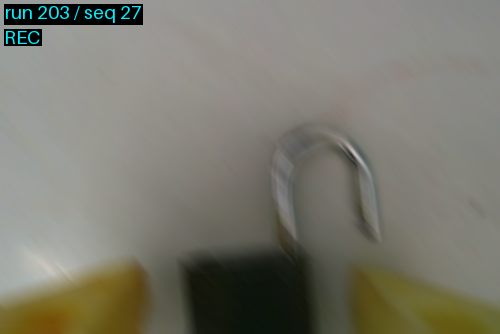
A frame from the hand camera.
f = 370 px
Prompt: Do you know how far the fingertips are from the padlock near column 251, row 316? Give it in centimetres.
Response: 1.0 cm

